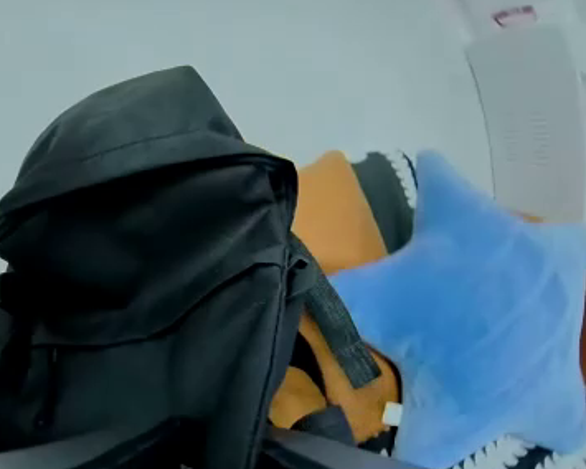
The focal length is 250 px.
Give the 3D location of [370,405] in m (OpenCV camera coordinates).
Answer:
(0.092, 0.168, 0.228)

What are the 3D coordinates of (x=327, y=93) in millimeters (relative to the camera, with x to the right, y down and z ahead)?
(77, -270, 492)

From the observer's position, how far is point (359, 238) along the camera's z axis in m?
0.349

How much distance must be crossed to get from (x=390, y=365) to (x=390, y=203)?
0.929ft

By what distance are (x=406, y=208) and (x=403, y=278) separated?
26.1cm

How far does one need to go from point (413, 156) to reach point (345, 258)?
38.1cm

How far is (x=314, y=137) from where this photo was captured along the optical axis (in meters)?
0.498

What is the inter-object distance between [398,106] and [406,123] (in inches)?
1.52

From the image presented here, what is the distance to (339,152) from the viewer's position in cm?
43.0

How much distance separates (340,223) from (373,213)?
0.351 feet

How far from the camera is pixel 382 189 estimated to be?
46.1cm

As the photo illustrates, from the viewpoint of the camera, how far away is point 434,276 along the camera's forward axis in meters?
0.219

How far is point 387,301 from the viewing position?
0.241 m

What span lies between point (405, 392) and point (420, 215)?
181mm

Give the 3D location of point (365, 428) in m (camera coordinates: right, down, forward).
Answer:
(0.091, 0.194, 0.222)

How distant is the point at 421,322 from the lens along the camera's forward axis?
0.705 ft

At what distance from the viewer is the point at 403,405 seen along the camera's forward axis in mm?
222

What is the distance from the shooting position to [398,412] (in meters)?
0.224
